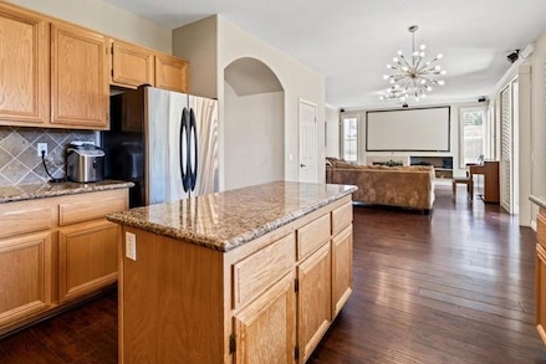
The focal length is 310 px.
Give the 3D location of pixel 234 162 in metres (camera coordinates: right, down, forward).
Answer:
(-0.69, -0.37, 5.28)

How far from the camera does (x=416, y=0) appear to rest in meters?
3.10

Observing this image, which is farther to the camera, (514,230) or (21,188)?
(514,230)

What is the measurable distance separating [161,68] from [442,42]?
13.1ft

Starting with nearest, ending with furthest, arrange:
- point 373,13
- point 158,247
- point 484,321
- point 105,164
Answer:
point 158,247 → point 484,321 → point 105,164 → point 373,13

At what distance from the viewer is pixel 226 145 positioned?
537cm

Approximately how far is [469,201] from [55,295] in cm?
749

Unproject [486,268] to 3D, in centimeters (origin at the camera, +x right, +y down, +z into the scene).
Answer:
(206, 82, 331)

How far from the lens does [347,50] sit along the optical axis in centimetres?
472

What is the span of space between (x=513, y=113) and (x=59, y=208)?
277 inches

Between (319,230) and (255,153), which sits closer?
(319,230)

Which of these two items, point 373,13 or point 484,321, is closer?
point 484,321

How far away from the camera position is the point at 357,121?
38.2 ft

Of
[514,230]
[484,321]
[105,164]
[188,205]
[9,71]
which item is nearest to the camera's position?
[188,205]

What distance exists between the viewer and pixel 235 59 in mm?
3631

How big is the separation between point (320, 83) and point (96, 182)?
480cm

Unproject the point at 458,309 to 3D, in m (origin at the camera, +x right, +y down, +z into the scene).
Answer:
(1.35, 0.92, 2.52)

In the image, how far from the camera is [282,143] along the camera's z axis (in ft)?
15.7

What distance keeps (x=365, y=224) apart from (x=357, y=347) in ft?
10.5

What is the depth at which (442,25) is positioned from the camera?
3.82 metres

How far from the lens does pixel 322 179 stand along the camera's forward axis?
20.5 ft

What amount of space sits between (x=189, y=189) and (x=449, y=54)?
4.76m

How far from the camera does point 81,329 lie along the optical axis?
212 cm
